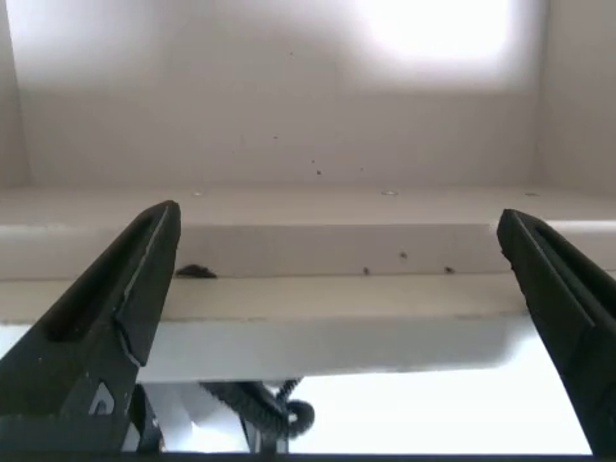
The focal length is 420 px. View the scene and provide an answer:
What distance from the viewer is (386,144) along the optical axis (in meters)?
0.281

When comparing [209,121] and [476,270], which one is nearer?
[476,270]

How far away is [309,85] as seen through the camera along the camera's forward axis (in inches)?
10.67

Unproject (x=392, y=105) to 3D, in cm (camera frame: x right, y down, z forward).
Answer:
(5.5, -8.2, 27.6)

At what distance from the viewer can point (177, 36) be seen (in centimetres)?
26.1

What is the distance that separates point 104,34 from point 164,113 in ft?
0.190

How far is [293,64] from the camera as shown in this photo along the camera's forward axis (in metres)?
0.268

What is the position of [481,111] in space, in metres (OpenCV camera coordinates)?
(0.115, -0.080, 0.277)

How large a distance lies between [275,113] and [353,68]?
0.058 m

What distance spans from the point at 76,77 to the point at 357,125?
17.8 cm

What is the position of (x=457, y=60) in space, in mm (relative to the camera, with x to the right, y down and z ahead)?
(97, -111, 272)

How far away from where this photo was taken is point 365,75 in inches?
10.68

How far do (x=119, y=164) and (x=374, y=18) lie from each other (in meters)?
0.187

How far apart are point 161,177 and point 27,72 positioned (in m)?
0.096

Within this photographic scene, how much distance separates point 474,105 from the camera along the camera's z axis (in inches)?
10.88

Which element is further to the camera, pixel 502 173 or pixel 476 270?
pixel 502 173

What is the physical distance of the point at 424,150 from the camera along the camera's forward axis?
0.926 feet

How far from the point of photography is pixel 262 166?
28.0cm

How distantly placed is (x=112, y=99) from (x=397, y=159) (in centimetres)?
18.8

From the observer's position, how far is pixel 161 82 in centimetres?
26.6
